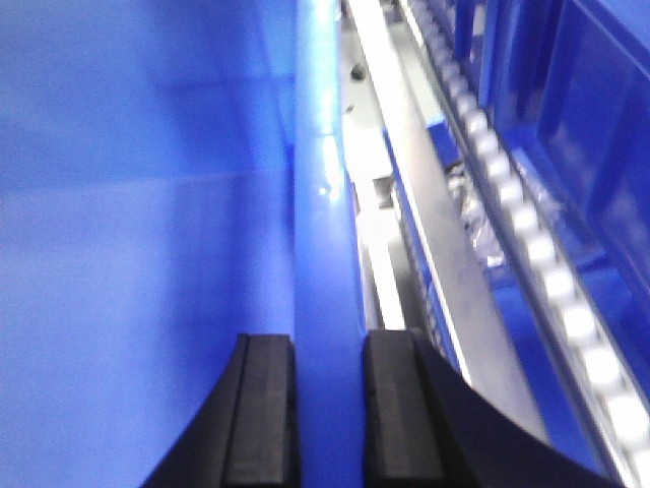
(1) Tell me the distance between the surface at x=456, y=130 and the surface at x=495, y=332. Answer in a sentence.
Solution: It's about 28.9 centimetres.
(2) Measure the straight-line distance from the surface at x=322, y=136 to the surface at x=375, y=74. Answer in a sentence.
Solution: It comes to 42.0 centimetres.
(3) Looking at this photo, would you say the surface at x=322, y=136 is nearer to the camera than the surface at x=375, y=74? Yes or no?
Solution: Yes
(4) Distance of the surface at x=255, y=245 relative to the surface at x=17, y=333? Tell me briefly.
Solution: Approximately 15.7 centimetres.
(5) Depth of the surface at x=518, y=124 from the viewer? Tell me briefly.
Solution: Approximately 49.7 centimetres.
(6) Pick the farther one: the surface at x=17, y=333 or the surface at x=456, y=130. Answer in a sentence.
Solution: The surface at x=456, y=130 sits farther back.
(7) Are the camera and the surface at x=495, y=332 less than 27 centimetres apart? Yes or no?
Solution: No
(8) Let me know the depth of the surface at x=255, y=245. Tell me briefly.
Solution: Looks like 31.5 centimetres.
